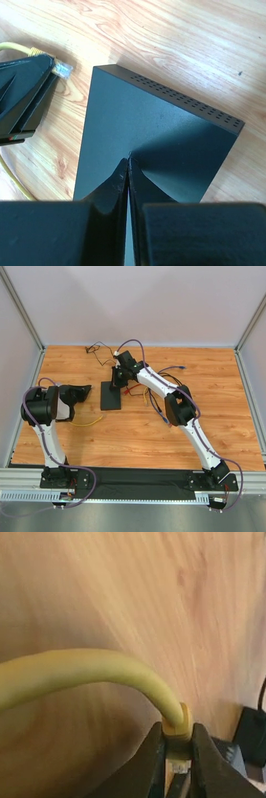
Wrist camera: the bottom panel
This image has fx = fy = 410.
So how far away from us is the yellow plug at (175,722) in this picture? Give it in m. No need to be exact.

Around 0.12 metres

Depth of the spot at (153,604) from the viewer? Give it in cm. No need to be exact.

Around 13 centimetres

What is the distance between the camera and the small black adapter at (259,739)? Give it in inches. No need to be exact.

Around 12 inches

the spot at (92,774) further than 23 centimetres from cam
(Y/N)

N

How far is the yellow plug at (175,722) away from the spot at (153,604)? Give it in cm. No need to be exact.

Around 4 centimetres

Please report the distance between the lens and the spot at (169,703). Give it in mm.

Around 115 millimetres

